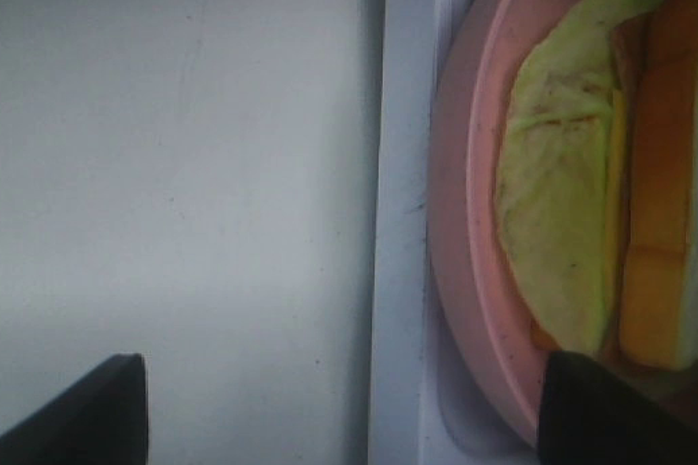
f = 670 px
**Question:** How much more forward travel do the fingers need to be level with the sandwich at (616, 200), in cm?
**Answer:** 12.0

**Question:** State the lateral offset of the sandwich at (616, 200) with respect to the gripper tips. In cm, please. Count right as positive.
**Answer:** 9.7

